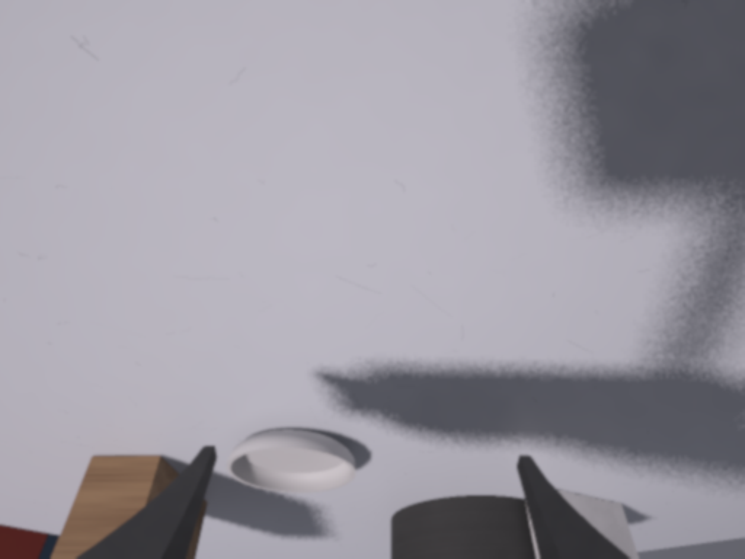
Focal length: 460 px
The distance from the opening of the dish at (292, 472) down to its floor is 0.3 in.
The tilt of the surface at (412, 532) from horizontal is 88 degrees.
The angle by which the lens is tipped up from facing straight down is 49 degrees.
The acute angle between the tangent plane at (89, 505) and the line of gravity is 0 degrees.
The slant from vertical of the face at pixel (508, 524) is 1 degree.
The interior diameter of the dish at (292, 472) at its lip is 2.3 in.
